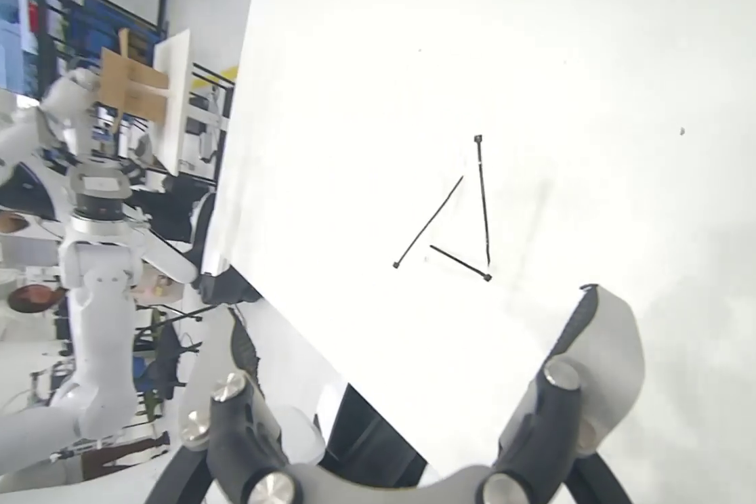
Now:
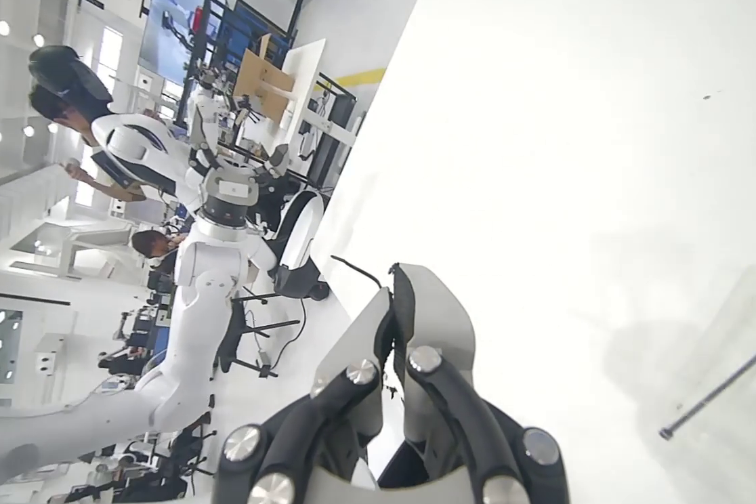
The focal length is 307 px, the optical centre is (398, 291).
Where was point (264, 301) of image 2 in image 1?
[198, 318]
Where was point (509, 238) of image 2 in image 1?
[341, 182]
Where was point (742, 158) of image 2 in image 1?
[439, 94]
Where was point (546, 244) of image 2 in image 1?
[361, 179]
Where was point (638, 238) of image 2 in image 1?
[403, 160]
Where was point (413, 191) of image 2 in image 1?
[278, 163]
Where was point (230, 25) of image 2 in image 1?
[82, 22]
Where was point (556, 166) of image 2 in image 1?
[359, 120]
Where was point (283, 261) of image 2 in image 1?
[204, 269]
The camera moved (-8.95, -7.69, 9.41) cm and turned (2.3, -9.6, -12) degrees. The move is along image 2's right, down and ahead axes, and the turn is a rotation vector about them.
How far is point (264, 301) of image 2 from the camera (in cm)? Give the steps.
Same point in image 1: (198, 318)
Lens distortion: small
With the camera's turn undone = (198, 318) rotated by (-2.3, 9.6, 12) degrees = (262, 294)
Shift in y = 294 - 301 = -7 px, too small to triangulate
Estimated depth ≈ 313.1 cm
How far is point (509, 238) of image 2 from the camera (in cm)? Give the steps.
Same point in image 1: (341, 182)
Lens distortion: small
With the camera's turn undone = (341, 182) rotated by (-2.3, 9.6, 12) degrees = (415, 193)
Shift in x = 415 - 509 = -94 px
Pixels from centre = 415 - 398 = 17 px
Depth = (focal length · move right - pixels from centre · move ahead) / shift = (307 · (-8.95) - 17 · 9.41) / (-94) = (-2747.65 - 159.97) / (-94) = -2907.62 / (-94) = 30.9 cm
